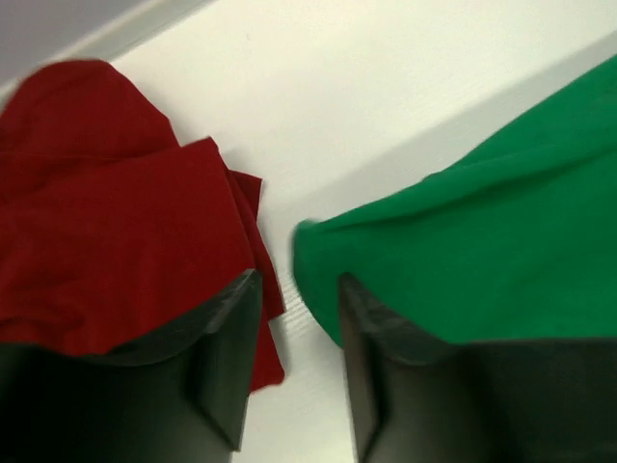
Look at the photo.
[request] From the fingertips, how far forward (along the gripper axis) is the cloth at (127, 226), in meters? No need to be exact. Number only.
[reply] 0.08
